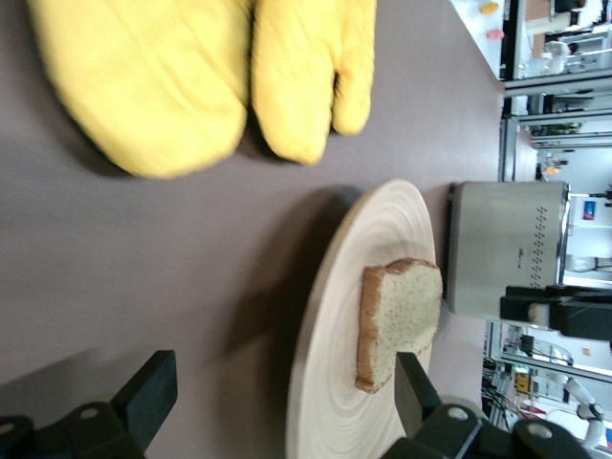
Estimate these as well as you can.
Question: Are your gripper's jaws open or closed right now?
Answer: Open

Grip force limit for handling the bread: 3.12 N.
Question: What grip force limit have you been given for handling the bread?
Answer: 3.12 N

Question: Could you estimate how far the spot at pixel (486, 186) is from the camera? Answer in cm.
Answer: around 61.3cm

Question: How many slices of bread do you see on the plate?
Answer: There is one slice of bread on the plate.

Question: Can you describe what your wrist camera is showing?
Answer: A slice of bread rests on a round, light wooden-looking plate on a greyish-brown table, with a toaster nearby and yellow padded mitts to one side. The view is turned sideways, and your black gripper jaws show at the edge. A bright room with metal framing and equipment is visible in the background.

